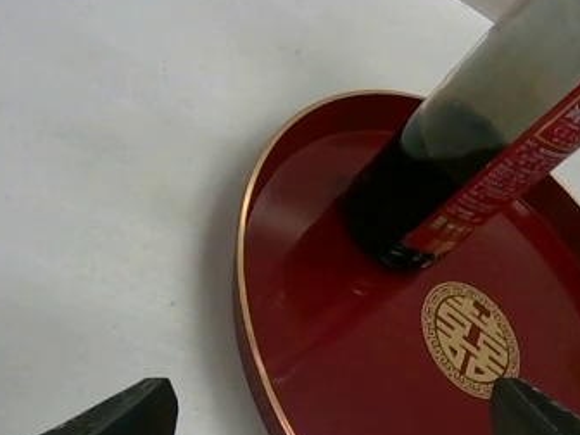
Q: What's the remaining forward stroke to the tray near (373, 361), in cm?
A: 10.9 cm.
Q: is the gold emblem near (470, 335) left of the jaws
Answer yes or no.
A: No.
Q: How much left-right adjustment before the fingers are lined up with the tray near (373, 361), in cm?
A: Right: 1.6 cm.
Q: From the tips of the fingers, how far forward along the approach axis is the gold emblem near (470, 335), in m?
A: 0.148 m.
